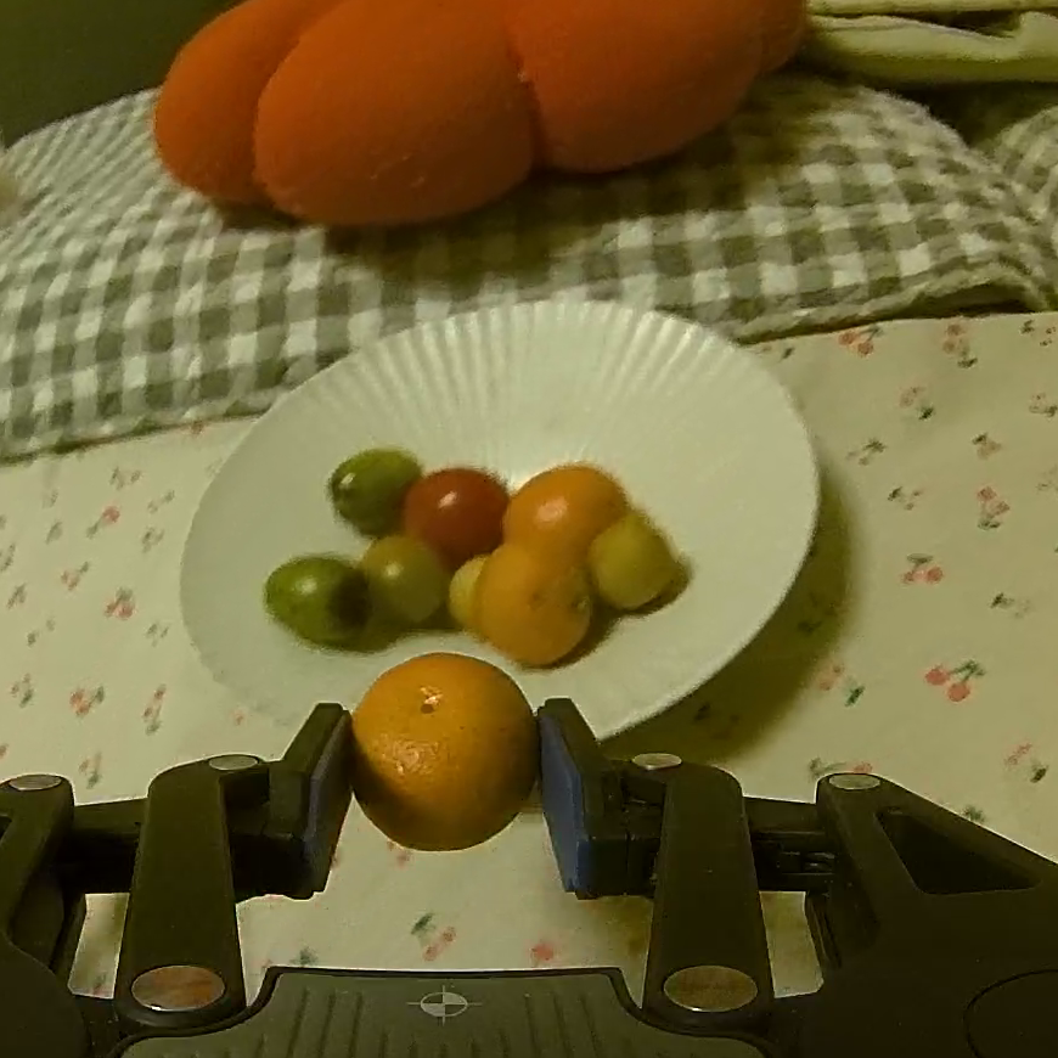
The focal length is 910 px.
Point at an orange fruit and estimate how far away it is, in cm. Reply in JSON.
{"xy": [448, 742], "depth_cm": 11.9}
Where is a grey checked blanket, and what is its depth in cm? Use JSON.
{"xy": [117, 309], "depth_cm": 44.2}
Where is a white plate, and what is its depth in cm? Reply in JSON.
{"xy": [516, 392], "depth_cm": 35.3}
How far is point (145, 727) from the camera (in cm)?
30.2
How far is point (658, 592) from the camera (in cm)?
25.9
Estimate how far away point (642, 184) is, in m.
0.399
